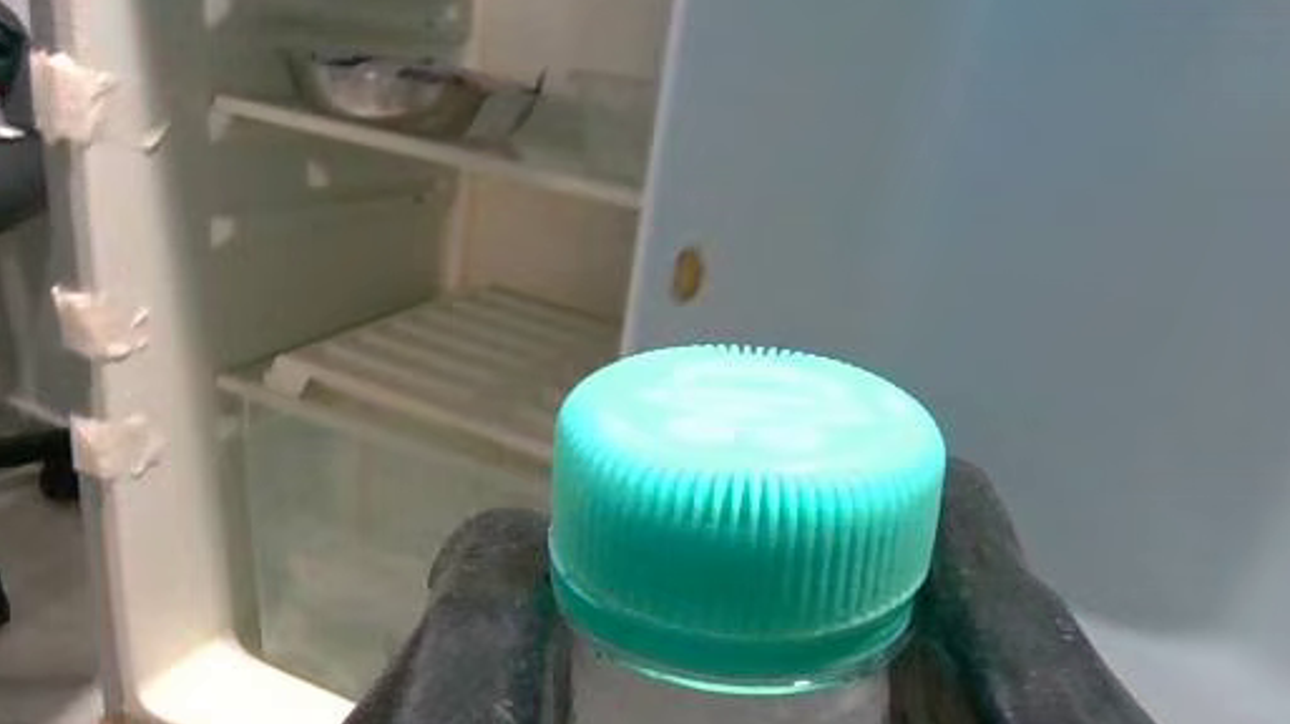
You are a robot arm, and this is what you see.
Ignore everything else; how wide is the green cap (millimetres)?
Maybe 27mm.
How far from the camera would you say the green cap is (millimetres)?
65mm.
